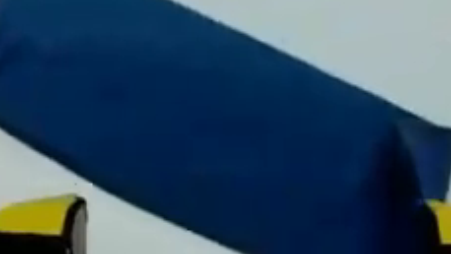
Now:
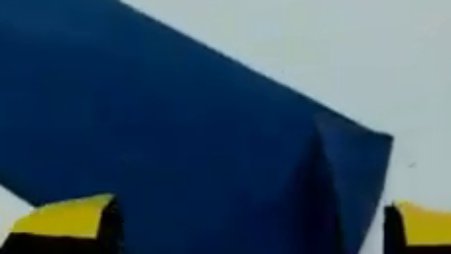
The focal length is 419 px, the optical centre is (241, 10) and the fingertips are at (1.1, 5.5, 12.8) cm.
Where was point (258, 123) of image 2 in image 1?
[333, 121]
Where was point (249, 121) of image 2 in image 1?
[324, 119]
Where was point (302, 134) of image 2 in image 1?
[376, 132]
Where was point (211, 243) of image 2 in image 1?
[296, 231]
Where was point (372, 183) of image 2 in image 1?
[442, 174]
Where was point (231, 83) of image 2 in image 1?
[306, 86]
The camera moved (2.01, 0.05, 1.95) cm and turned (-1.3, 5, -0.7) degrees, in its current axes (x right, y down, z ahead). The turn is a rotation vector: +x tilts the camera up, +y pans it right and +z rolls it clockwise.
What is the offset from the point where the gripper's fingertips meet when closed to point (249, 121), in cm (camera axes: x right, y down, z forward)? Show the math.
Same point in image 1: (324, 119)
Lens distortion: too large to triangulate
Depth ≈ 18.7 cm
Right of the camera ≈ 0.3 cm
Down from the camera ≈ 5.1 cm
Offset = (right, down, depth) − fingertips = (0.3, 5.1, 18.7) − (1.1, 5.5, 12.8) = (-0.8, -0.4, 5.9) cm
Is that point where the fingertips would close? no
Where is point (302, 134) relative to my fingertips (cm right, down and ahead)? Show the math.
Same point in image 1: (376, 132)
Lens distortion: too large to triangulate
Depth ≈ 18.1 cm
Right of the camera ≈ 2.7 cm
Down from the camera ≈ 5.6 cm
Offset = (right, down, depth) − fingertips = (2.7, 5.6, 18.1) − (1.1, 5.5, 12.8) = (1.6, 0.1, 5.3) cm
Is that point where the fingertips would close? no
